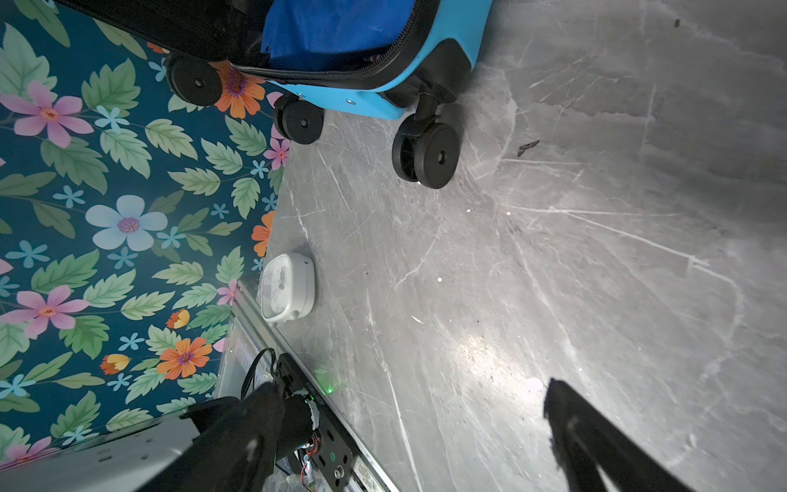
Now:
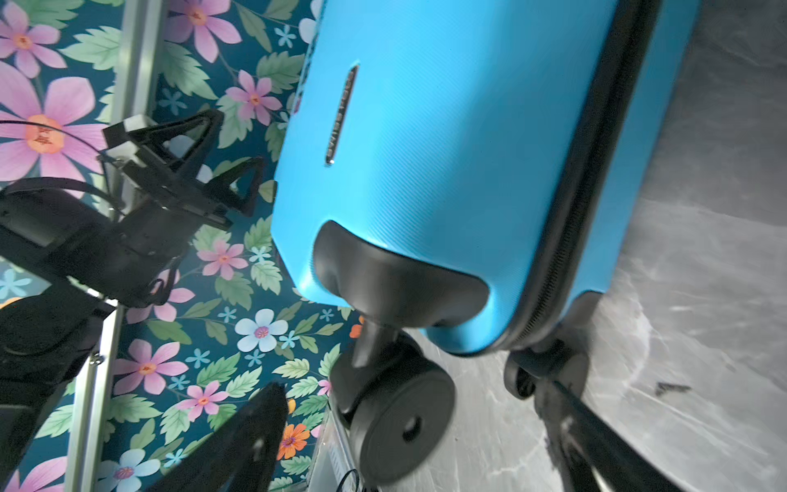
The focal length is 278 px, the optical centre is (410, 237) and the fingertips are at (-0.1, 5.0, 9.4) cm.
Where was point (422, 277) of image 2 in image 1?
out of view
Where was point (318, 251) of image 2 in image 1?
out of view
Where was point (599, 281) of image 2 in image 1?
[466, 40]
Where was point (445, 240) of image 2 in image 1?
out of view
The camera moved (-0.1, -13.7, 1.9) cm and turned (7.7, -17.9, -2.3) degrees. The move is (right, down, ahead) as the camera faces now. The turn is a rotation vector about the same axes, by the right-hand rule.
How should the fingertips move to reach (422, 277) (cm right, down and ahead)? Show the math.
Same point in image 1: out of view, so can't triangulate
Depth by eye ≈ 11.4 cm
Right of the camera = (x - centre x) * depth / focal length = (422 - 410) * 11.4 / 278 = 0.5 cm
Down from the camera = (y - centre y) * depth / focal length = (277 - 237) * 11.4 / 278 = 1.6 cm
From the fingertips = (right, down, depth) - fingertips = (0.5, 1.6, 11.4) - (-0.1, 5.0, 9.4) = (0.6, -3.4, 2.0) cm
Is that point where the fingertips would close? no
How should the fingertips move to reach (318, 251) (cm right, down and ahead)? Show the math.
Same point in image 1: out of view, so can't triangulate
Depth by eye ≈ 14.8 cm
Right of the camera = (x - centre x) * depth / focal length = (318 - 410) * 14.8 / 278 = -4.9 cm
Down from the camera = (y - centre y) * depth / focal length = (251 - 237) * 14.8 / 278 = 0.7 cm
From the fingertips = (right, down, depth) - fingertips = (-4.9, 0.7, 14.8) - (-0.1, 5.0, 9.4) = (-4.8, -4.3, 5.4) cm
Is that point where the fingertips would close? no
